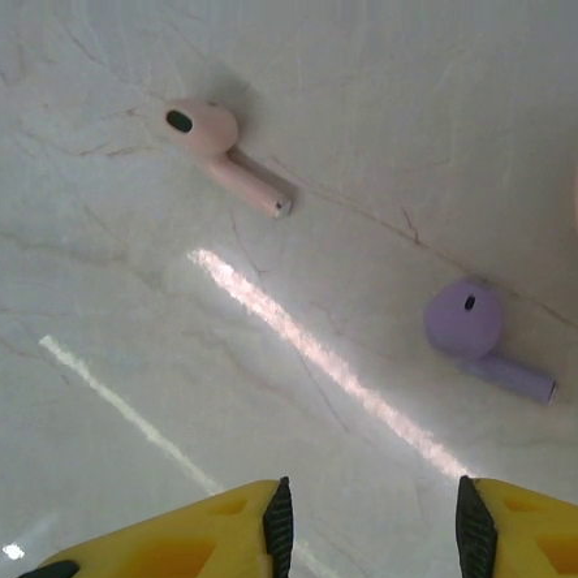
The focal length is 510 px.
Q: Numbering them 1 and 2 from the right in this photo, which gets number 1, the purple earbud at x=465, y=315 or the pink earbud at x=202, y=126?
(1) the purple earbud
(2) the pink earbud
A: (1)
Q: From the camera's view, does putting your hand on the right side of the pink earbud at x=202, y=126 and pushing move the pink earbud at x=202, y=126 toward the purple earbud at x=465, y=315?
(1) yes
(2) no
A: (2)
